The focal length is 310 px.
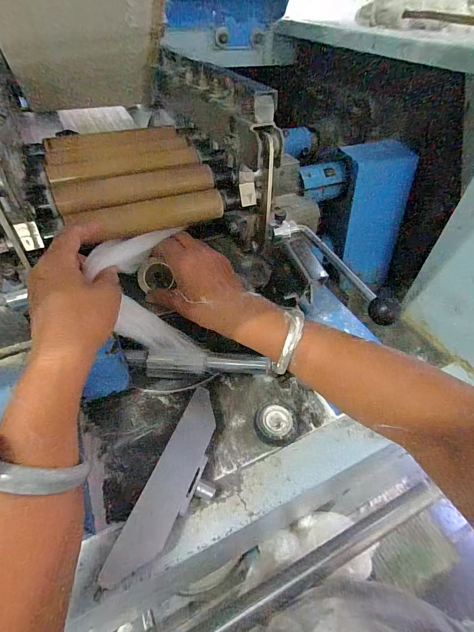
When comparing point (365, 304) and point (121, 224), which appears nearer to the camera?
point (121, 224)

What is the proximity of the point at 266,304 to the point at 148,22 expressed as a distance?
13.85 inches

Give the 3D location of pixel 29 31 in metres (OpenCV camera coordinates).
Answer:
(-0.215, -0.295, 0.323)

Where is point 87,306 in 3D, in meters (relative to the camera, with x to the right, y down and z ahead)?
(-0.113, -0.007, 0.235)

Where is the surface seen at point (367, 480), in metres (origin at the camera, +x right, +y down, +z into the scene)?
(0.258, 0.324, 0.614)

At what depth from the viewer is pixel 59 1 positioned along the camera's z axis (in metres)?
0.31

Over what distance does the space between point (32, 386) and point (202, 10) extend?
0.65 meters

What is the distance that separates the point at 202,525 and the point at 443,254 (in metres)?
0.44

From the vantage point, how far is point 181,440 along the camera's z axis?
334mm

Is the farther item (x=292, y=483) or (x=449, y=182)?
(x=449, y=182)

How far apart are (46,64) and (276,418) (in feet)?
1.62

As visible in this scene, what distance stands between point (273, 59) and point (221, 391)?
65.3cm

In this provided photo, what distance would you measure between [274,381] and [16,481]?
29.4 centimetres

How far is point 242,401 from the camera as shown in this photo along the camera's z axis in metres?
0.40

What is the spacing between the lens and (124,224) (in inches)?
13.64

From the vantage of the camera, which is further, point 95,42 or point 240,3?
point 240,3

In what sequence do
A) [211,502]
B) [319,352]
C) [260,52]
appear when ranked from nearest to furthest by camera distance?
[319,352]
[211,502]
[260,52]

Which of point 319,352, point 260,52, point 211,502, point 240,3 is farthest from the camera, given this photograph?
point 260,52

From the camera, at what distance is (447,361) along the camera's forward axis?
0.46m

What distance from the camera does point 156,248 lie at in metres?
0.34

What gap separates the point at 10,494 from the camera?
0.18 metres

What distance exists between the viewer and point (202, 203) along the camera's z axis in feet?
1.22

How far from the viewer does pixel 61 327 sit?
22.5 centimetres
